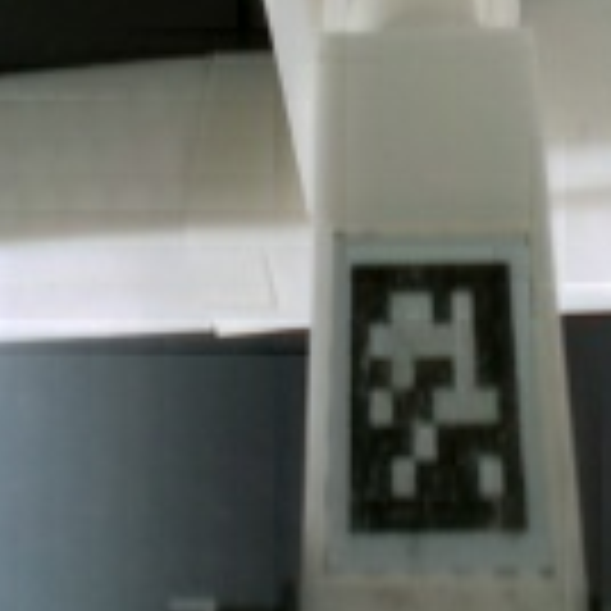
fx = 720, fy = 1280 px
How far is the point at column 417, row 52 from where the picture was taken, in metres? roughly 0.09 metres
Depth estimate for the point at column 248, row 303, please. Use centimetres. roughly 16 centimetres
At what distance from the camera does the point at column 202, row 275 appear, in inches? roughly 6 inches
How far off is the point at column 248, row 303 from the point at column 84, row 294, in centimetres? roughly 4 centimetres
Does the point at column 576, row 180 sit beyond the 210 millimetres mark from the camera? no
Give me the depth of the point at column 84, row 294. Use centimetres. roughly 17 centimetres
